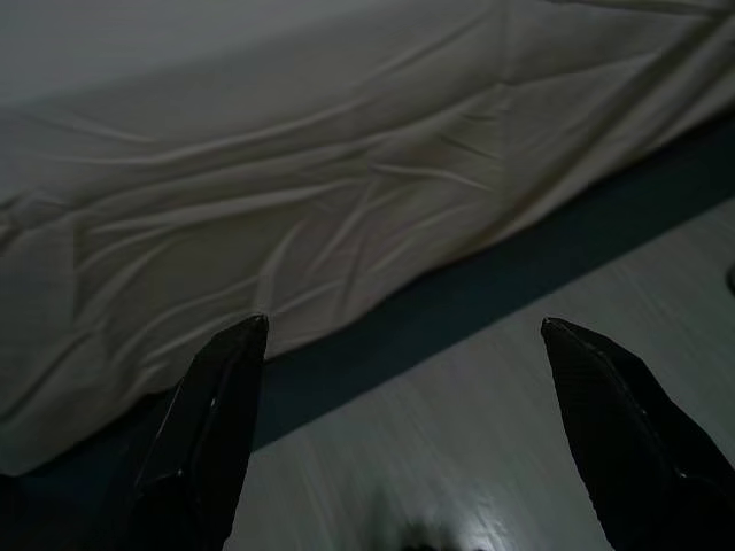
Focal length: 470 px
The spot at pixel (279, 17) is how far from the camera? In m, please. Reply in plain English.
The spot at pixel (279, 17) is at a depth of 0.226 m.
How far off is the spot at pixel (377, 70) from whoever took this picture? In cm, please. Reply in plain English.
The z-distance from the camera to the spot at pixel (377, 70) is 24.4 cm.
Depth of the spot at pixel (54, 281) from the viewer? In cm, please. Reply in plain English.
The spot at pixel (54, 281) sits 23.3 cm from the camera.
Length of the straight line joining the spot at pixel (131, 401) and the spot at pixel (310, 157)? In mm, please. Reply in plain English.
Straight-line distance, the spot at pixel (131, 401) to the spot at pixel (310, 157): 213 mm.
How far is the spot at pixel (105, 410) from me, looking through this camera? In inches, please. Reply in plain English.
The z-distance from the camera to the spot at pixel (105, 410) is 12.2 in.
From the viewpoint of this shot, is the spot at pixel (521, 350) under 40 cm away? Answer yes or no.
no
